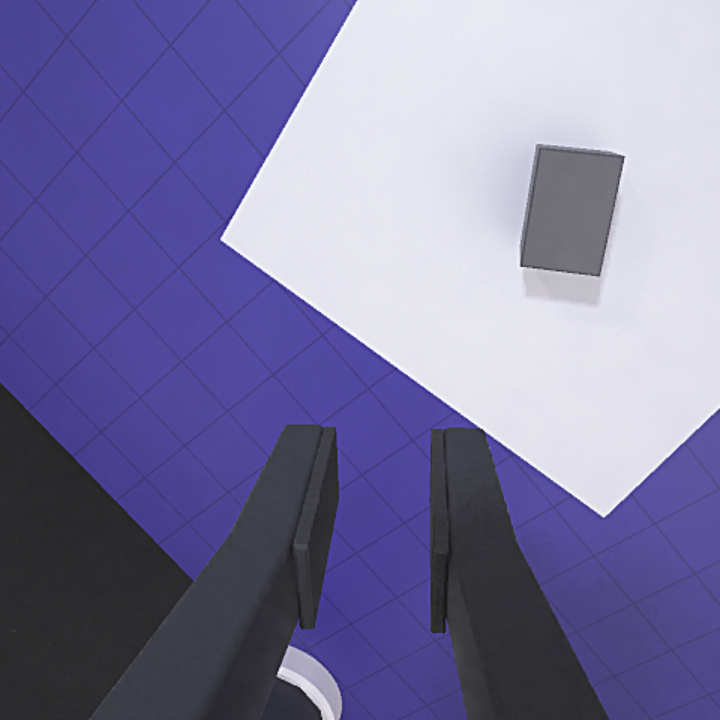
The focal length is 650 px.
The alignment correction needed for the block in the end effector's frame is 6.5 cm to the right and 0.5 cm up.
The lateral shift required before the jaws line up with the spot at pixel (x=323, y=317) is 4.6 cm to the left.
Measured from the fingertips, the spot at pixel (x=348, y=174) is 23.8 cm away.
Only counting the approach direction, the spot at pixel (x=323, y=317) is forward of the fingertip plane by 23.2 cm.
The spot at pixel (x=477, y=305) sits 23.0 cm from the gripper's fingertips.
